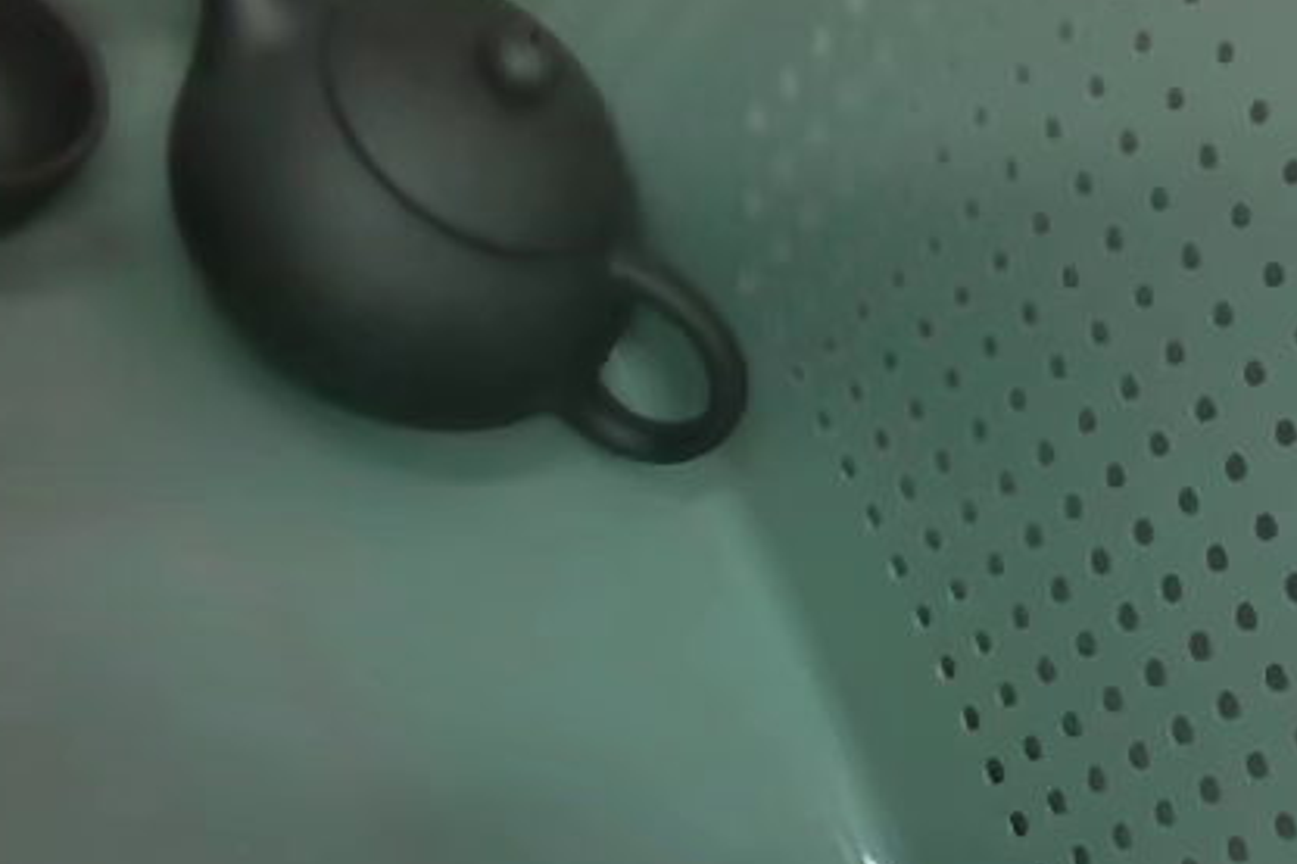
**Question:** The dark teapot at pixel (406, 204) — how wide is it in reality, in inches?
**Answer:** about 3.6 in

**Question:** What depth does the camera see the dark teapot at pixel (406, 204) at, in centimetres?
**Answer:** about 29.3 cm

